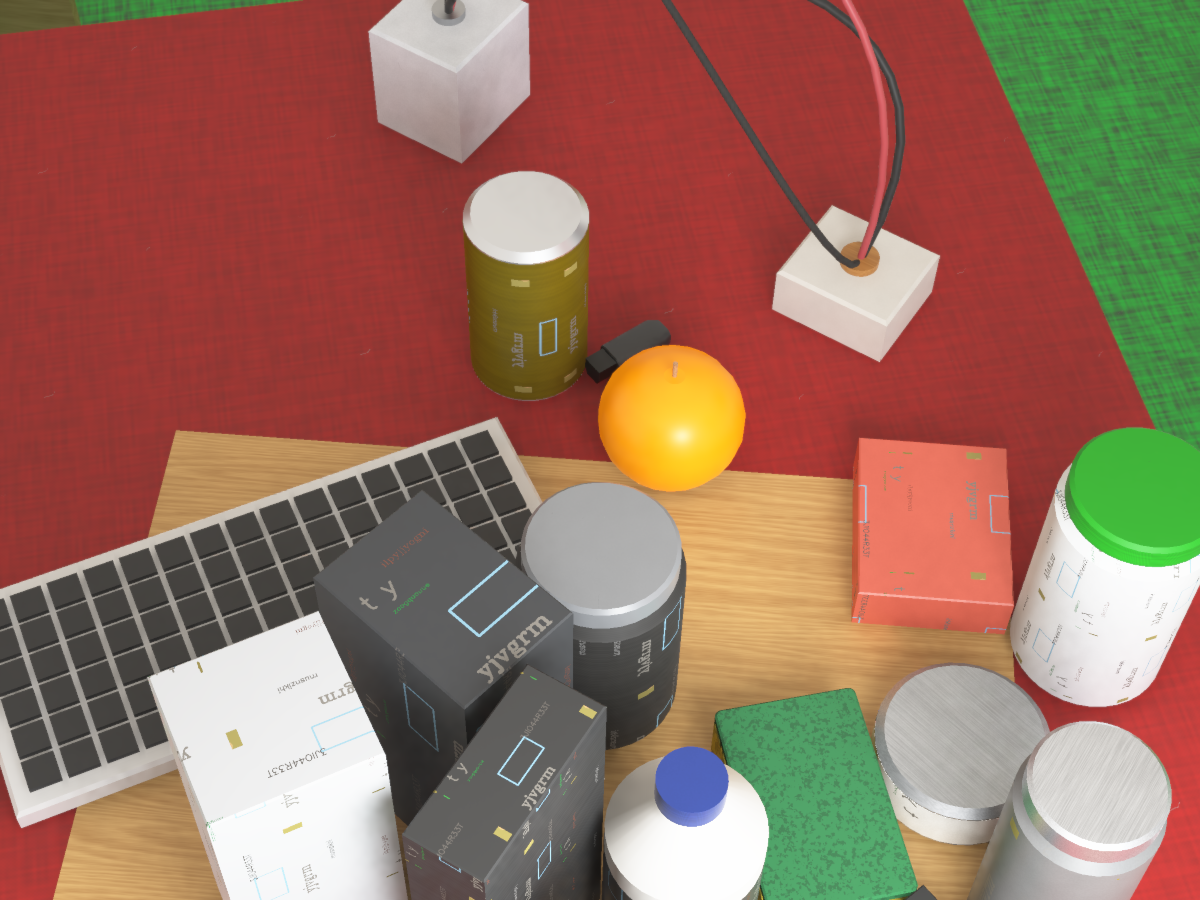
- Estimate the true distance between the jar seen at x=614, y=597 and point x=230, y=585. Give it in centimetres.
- That's roughly 23.6cm.
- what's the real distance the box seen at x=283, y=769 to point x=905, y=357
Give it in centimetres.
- Best guess: 51.2cm.
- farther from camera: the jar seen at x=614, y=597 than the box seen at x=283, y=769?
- Yes.
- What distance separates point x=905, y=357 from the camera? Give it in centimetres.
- Maybe 112.7cm.
